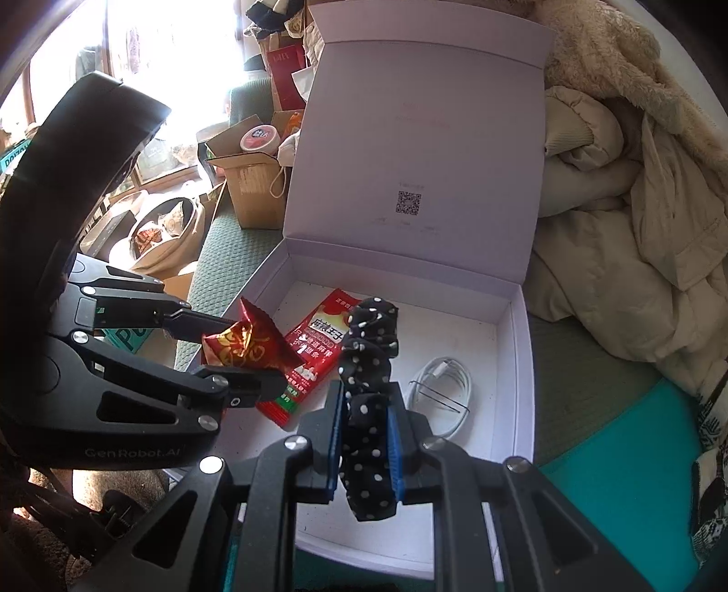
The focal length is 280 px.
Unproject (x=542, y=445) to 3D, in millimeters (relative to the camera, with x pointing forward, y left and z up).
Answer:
(180, -151, -111)

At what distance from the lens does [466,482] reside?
0.060m

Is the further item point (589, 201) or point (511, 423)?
point (589, 201)

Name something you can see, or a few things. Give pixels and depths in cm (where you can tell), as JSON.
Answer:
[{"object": "black polka-dot scrunchie", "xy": [369, 392], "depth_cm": 11.5}, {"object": "teal mat", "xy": [614, 456]}, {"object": "flat red snack packet", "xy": [323, 337], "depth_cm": 23.7}, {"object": "open white gift box", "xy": [519, 346], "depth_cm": 19.4}, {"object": "coiled white cable", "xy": [442, 387]}]

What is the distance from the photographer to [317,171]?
23.4cm

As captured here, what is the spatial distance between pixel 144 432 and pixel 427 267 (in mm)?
229

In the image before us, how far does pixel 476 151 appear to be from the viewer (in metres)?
0.199

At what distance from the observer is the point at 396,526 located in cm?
15.2

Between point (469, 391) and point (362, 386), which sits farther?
point (469, 391)

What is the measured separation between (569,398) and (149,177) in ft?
8.797

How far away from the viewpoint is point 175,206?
1.764 ft

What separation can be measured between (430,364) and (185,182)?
2221 millimetres

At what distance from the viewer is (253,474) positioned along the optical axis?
66 mm

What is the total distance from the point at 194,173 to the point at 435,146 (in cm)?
209.1

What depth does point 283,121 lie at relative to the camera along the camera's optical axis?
367mm

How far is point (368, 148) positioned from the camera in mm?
219

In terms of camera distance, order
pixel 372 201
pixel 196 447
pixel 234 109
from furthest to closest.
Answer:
pixel 234 109
pixel 372 201
pixel 196 447

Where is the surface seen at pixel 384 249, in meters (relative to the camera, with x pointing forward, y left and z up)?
(0.241, -0.019, 0.056)
